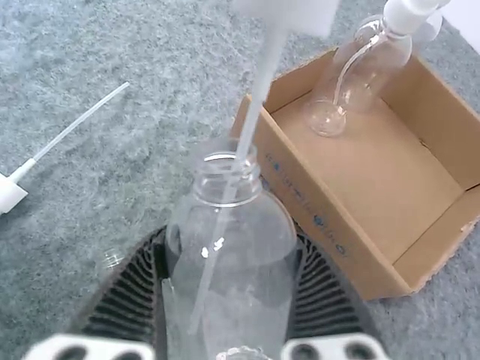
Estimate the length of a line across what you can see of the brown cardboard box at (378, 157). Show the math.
Actual size ≈ 16.8 cm
Endpoints: (300, 226), (453, 92)
Size in pixels = √((453 − 300)² + (226 − 92)²) = 203 px
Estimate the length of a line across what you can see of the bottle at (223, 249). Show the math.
Actual size ≈ 4.6 cm
Endpoints: (167, 249), (295, 249)
Size in pixels = 295 − 167 = 128 px
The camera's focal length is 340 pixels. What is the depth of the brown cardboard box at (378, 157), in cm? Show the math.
Depth = focal length × actual size ÷ size in pixels = 340 × 16.8 ÷ 203 = 28.1 cm
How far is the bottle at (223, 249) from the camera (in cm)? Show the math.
Depth = focal length × actual size ÷ size in pixels = 340 × 4.6 ÷ 128 = 12.2 cm
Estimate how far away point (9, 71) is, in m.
0.248
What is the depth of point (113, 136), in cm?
24.7
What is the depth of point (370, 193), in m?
0.278
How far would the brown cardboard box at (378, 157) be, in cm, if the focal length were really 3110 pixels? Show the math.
Depth = focal length × actual size ÷ size in pixels = 3110 × 16.8 ÷ 203 = 257.4 cm
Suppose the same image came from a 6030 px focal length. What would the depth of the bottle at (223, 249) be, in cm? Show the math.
Depth = focal length × actual size ÷ size in pixels = 6030 × 4.6 ÷ 128 = 216.7 cm
